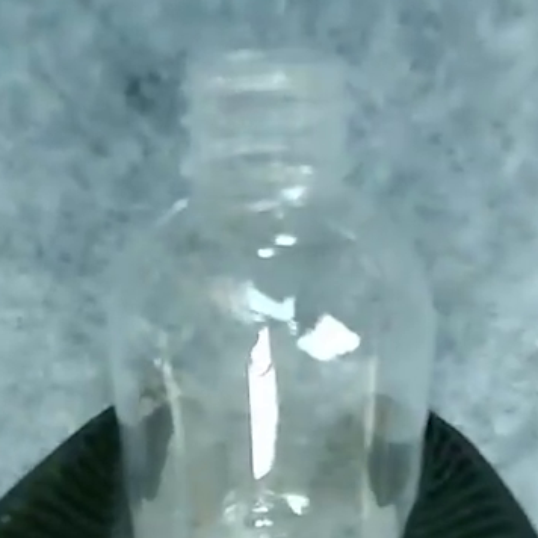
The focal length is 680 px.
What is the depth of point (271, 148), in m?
0.096
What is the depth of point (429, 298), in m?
0.105
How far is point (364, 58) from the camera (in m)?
0.092
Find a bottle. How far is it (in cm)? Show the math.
Pixel: (272, 319)
Endpoints: (109, 349), (432, 349)
Size in the image = 432 - 109 = 323 px
Real size ≈ 5.3 cm
Depth = focal length * real size / size in the image = 680 * 5.3 / 323 = 11.2 cm
